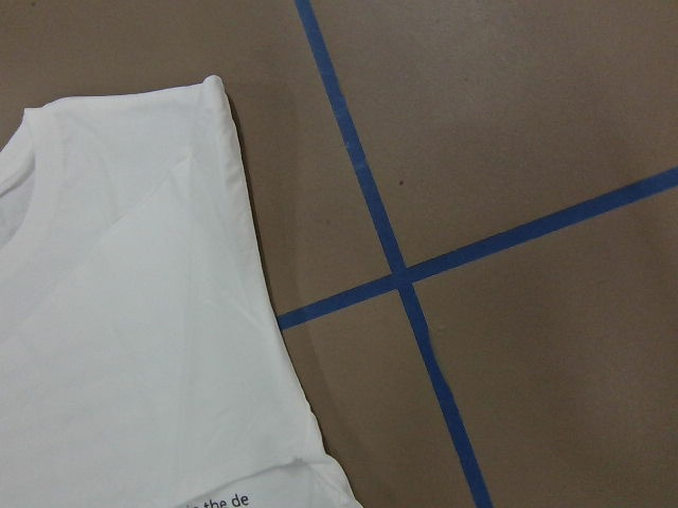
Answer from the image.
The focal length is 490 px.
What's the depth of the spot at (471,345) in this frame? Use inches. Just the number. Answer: 11.7
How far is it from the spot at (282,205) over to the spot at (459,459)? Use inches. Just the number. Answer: 7.8
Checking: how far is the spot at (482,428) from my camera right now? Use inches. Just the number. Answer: 11.5
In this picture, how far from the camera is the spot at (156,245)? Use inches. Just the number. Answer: 14.2
